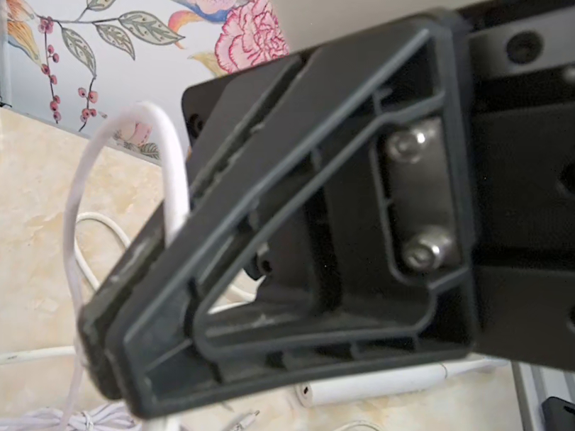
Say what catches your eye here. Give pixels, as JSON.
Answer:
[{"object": "white cable", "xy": [173, 168]}]

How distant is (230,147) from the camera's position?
9.1 centimetres

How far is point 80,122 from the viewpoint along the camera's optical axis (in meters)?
0.692

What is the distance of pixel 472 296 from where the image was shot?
0.108 meters

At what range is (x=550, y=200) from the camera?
0.347 ft

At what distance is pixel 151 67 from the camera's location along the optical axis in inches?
24.99

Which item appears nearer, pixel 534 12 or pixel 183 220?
pixel 183 220

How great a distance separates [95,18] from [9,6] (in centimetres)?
14.0

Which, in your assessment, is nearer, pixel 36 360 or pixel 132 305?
pixel 132 305

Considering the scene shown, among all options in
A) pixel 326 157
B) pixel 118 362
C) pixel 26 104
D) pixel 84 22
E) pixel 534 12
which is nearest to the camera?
pixel 118 362

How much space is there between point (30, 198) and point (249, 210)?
0.505 m

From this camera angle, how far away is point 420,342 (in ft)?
0.347

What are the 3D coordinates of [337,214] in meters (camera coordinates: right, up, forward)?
(0.008, 0.000, 0.103)

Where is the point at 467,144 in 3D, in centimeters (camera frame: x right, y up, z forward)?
(3.0, 1.2, 10.5)

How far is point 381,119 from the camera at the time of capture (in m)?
0.091

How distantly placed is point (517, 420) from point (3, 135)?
0.622 metres

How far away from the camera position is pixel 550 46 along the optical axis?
10.3cm
